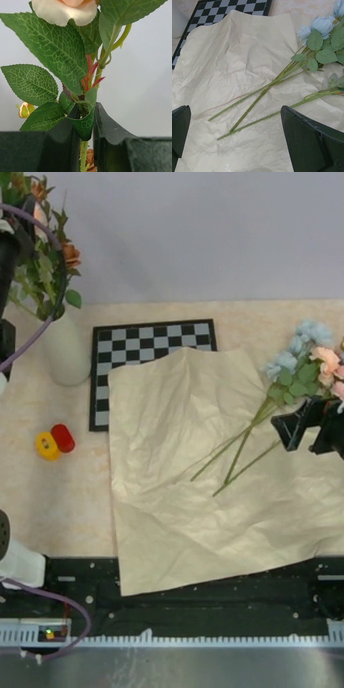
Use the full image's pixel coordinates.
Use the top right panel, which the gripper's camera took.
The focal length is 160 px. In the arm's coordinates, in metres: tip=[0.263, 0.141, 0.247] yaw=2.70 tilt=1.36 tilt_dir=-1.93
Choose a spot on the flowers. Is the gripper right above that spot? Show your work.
Flowers: at (333, 39)
Going straight down, the gripper lands at: (275, 140)
Offset right in the picture ≈ 0.150 m
Offset up in the picture ≈ 0.177 m
Picture right, in the arm's axes = (cos(yaw), sin(yaw)) = (cos(2.70), sin(2.70)) = (-0.904, 0.427)
Picture up, in the arm's axes = (-sin(yaw), cos(yaw)) = (-0.427, -0.904)
Move = offset right × picture right + offset up × picture up = 0.150 × (-0.904, 0.427) + 0.177 × (-0.427, -0.904) = (-0.211, -0.096) m
New position = tip + move = (0.263, 0.141) + (-0.211, -0.096) = (0.052, 0.045) m
Length of the move = √((-0.211)² + (-0.096)²) = 0.232 m
Lined up (within 0.02 m)? 0.232 ≥ 0.02, so no
